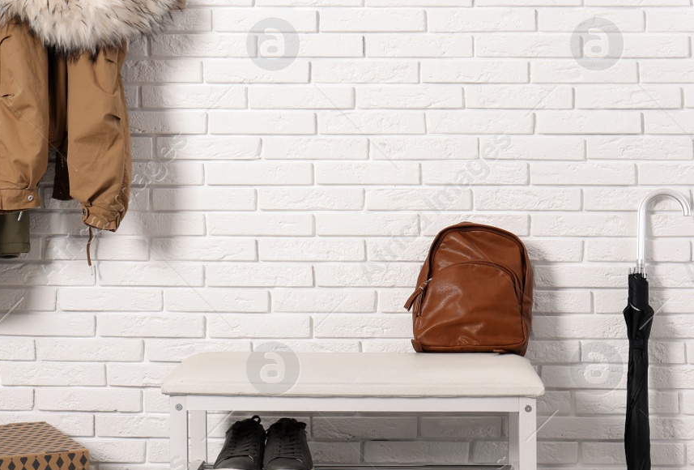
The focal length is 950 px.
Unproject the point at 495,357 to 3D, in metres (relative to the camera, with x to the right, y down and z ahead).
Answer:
(0.37, 0.31, 2.35)

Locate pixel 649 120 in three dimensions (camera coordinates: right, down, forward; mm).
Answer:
(820, -311, 2504)

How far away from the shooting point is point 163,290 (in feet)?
8.69

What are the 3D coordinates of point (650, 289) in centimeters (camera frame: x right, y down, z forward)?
(83, 15, 253)

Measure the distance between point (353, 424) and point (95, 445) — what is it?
710 mm

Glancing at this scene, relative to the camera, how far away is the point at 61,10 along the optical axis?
7.87 ft

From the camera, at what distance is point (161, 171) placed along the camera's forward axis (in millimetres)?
2631

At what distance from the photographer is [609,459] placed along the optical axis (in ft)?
8.36

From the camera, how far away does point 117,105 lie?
245 cm

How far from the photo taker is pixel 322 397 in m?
2.19

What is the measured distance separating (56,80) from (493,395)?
4.49 ft

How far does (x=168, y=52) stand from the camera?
2.61 m

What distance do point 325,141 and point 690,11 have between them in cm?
105

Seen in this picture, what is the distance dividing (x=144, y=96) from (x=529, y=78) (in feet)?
3.42

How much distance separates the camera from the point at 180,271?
8.67ft

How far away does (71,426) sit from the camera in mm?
2691

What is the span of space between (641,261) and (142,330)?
53.6 inches

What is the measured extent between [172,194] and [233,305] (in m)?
0.34
